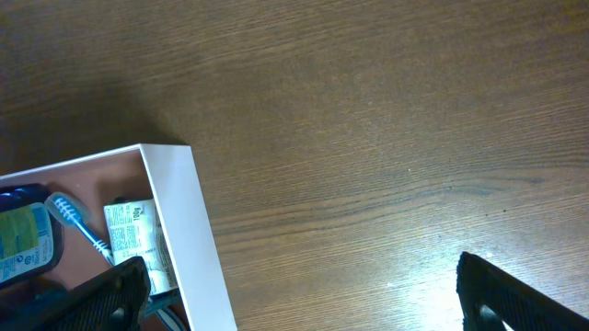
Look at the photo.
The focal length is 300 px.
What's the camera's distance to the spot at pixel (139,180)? about 11.4 in
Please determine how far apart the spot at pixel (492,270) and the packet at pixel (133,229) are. about 10.1 in
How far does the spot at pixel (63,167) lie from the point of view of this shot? about 8.9 in
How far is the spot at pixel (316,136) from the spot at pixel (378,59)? about 3.7 in
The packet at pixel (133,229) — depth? about 10.0 in
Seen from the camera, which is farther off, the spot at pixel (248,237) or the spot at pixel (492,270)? the spot at pixel (248,237)
